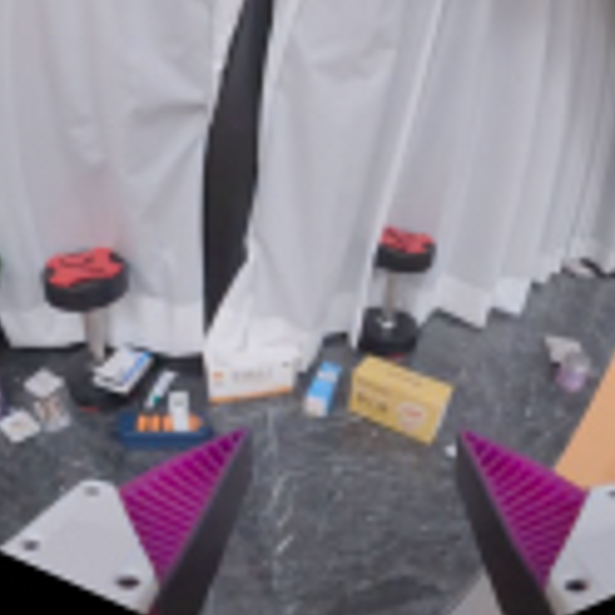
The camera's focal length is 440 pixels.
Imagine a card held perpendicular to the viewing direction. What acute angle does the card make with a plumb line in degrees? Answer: 29
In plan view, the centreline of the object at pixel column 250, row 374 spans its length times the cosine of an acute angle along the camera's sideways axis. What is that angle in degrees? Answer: 20
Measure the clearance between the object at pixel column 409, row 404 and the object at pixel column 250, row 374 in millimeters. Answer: 110
